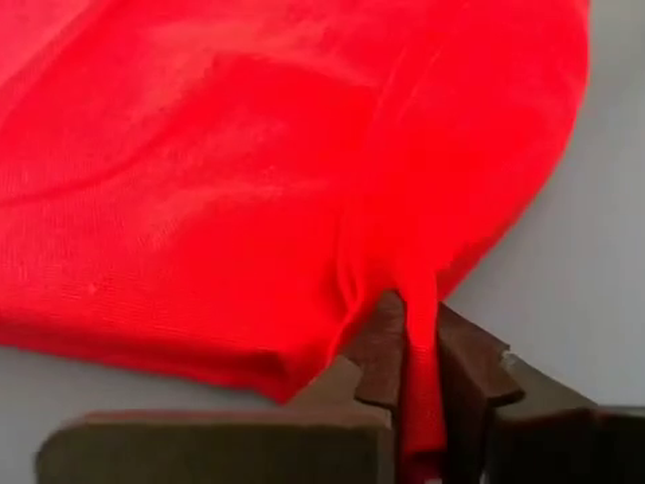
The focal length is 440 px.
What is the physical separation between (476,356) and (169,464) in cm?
5.0

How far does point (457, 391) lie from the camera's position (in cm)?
6.8

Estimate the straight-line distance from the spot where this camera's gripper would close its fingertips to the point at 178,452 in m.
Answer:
0.08

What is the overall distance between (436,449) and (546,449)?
1.47 inches

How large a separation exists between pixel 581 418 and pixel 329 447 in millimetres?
21

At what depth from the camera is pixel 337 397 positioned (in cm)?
6.0

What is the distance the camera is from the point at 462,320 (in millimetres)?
86

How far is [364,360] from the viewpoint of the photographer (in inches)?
2.76

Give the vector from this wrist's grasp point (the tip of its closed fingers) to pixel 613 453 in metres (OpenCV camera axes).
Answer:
(0.003, -0.003, -0.075)

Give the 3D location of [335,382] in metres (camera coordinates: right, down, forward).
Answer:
(0.002, 0.021, 0.064)

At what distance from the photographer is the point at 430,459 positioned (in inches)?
2.92

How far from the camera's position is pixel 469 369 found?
2.59 inches

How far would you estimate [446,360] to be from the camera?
0.241 ft

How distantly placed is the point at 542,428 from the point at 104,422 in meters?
0.04

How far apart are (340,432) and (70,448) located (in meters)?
0.02

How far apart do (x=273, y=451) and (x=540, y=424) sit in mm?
27

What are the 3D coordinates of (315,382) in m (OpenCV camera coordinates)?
(-0.001, 0.021, 0.064)

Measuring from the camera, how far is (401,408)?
0.07m

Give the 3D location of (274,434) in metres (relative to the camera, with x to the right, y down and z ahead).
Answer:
(-0.004, 0.016, 0.035)

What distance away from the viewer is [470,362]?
0.222 ft
